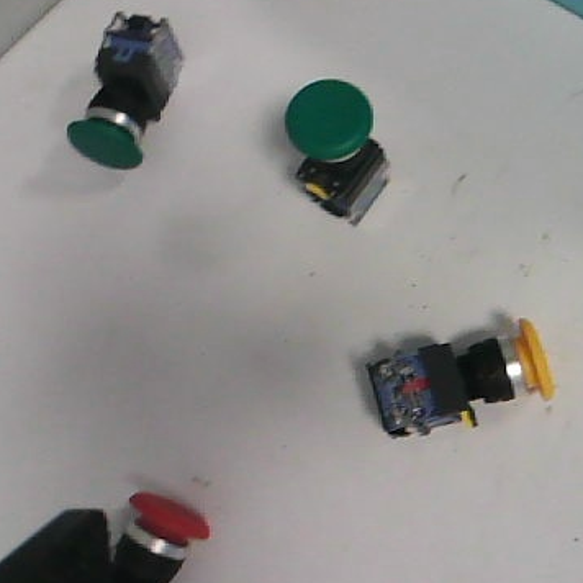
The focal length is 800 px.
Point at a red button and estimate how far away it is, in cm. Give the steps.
Position in the image: (166, 518)
Opposite edges: (131, 504), (208, 536)
Apparent span = √((208 − 131)² + (536 − 504)²) = 83 px
Physical span ≈ 3.5 cm
Depth = focal length × physical span / apparent span = 800 × 3.5 / 83 = 33.7 cm
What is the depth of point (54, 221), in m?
0.414
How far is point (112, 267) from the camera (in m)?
0.405
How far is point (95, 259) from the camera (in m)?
0.407
